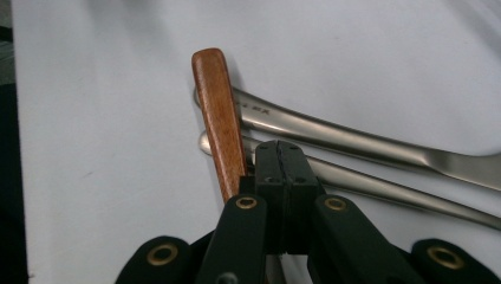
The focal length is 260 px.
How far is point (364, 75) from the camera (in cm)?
12.4
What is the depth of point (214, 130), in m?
0.09
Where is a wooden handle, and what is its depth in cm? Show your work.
Pixel: (219, 118)
Opposite edges: (206, 127), (239, 119)
Size in pixels = √((239 − 206)² + (127 − 119)²) = 34 px
Physical size ≈ 1.2 cm
Depth = focal length × physical size / size in pixels = 260 × 1.2 / 34 = 9.2 cm
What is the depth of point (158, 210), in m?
0.11
